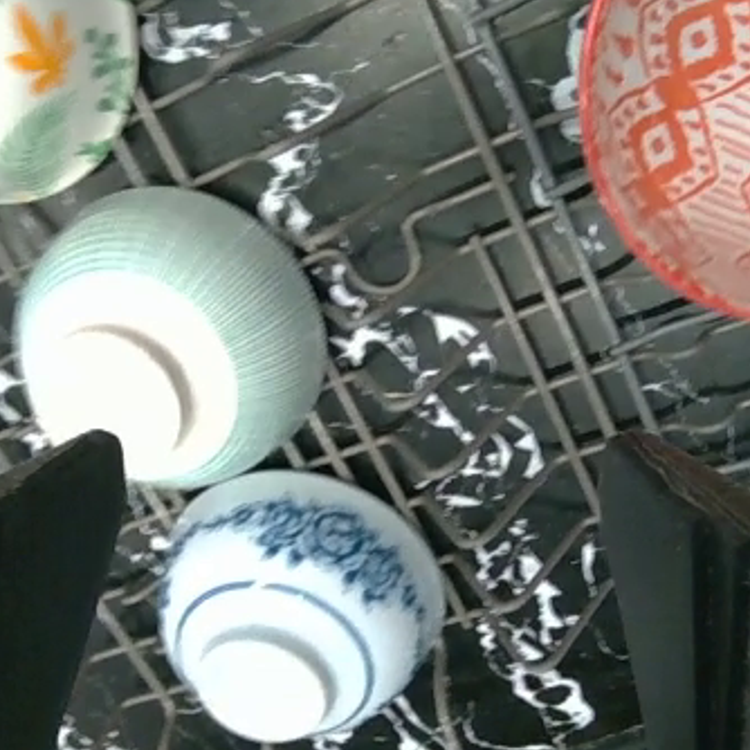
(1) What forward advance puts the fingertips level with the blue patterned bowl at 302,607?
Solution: 4.5 cm
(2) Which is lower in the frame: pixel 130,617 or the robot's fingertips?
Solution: Pixel 130,617
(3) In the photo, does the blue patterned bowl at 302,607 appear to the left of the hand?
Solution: Yes
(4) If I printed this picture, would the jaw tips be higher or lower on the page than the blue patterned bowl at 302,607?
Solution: Higher
